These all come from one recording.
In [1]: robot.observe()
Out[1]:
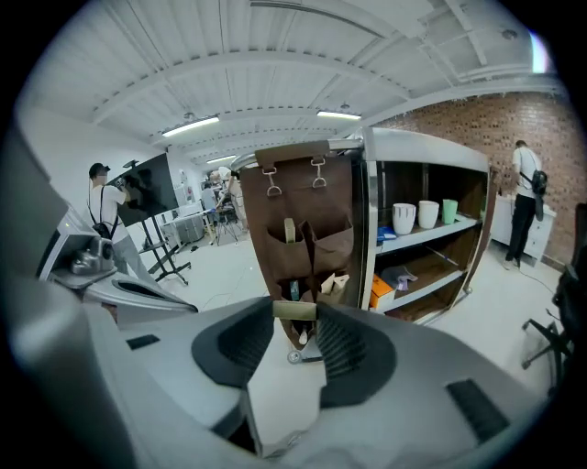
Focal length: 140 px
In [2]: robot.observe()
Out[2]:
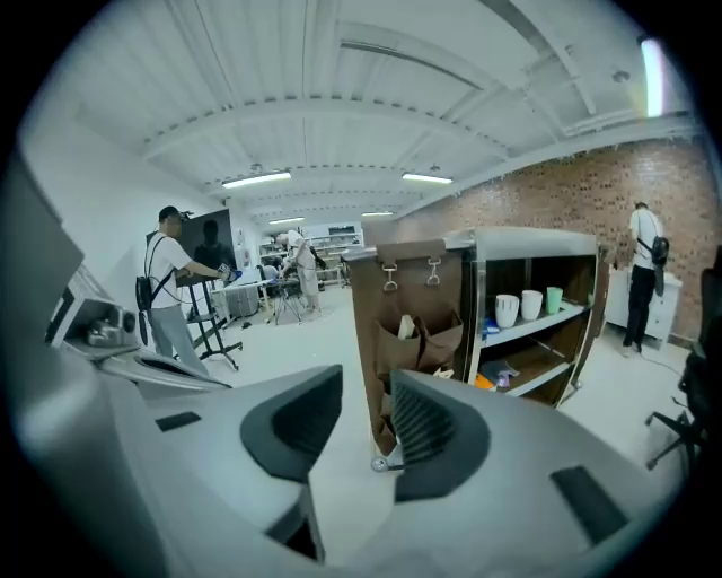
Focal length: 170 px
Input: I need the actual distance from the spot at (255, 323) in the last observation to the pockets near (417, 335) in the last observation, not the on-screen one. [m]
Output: ~3.433 metres.
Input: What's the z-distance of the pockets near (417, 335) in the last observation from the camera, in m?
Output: ~0.352 metres.
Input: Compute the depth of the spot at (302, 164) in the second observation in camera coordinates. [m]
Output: ~2.707 metres.
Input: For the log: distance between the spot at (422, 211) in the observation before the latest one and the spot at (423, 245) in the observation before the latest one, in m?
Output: ~0.637 metres.
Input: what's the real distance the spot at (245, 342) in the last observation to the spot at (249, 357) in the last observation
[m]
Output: ~0.508 metres.
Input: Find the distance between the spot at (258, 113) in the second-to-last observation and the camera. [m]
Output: ~2.592 metres.
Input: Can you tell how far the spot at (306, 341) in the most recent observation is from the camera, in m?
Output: ~2.130 metres.
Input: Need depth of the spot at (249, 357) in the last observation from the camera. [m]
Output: ~1.774 metres.
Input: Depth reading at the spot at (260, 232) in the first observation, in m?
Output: ~0.345 metres.
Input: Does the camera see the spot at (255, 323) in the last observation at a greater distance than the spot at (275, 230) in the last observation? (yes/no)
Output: No.
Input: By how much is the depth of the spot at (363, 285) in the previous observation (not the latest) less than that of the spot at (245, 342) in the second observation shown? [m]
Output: 1.764 metres.
